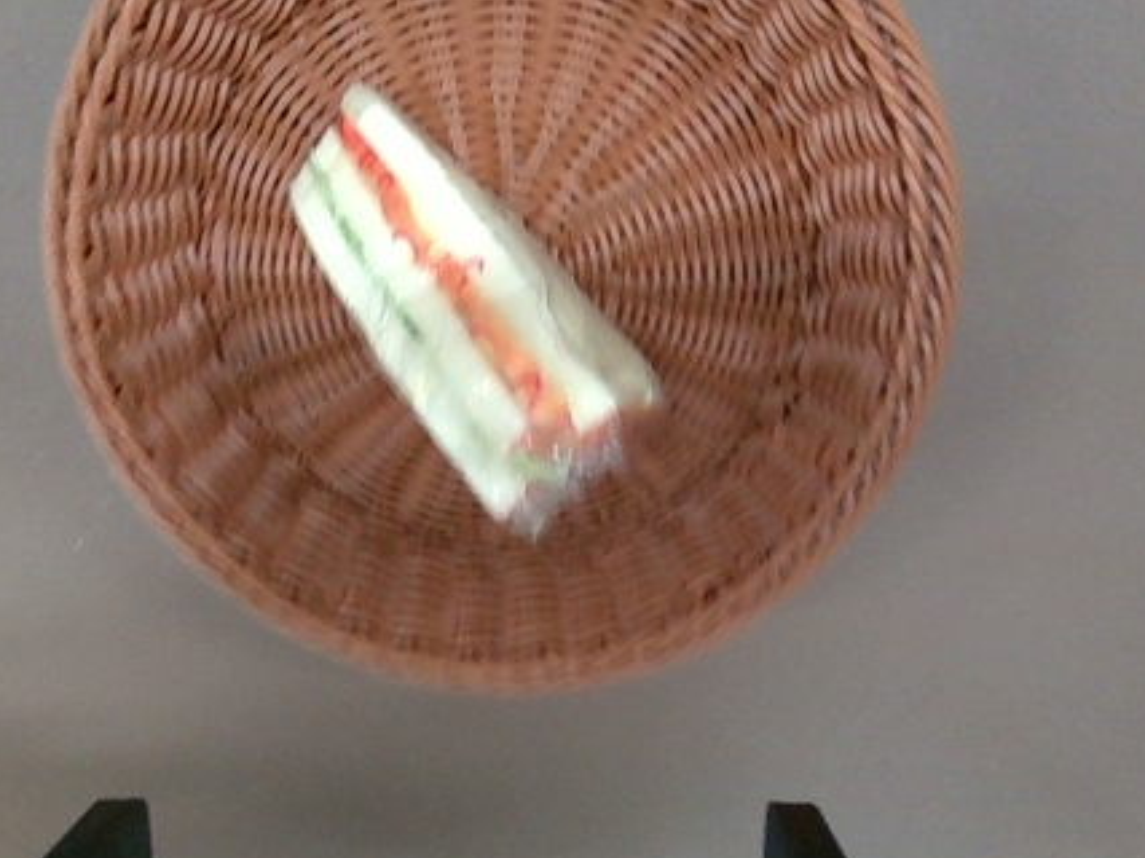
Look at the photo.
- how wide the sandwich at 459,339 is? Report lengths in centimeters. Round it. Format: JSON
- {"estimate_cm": 6}
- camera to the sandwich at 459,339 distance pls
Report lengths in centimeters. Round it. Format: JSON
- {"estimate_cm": 29}
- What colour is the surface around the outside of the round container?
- The surface is grey.
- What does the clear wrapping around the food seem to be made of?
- Thin transparent plastic
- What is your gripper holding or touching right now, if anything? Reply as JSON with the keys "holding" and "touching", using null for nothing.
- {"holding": null, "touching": null}
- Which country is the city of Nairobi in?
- Kenya
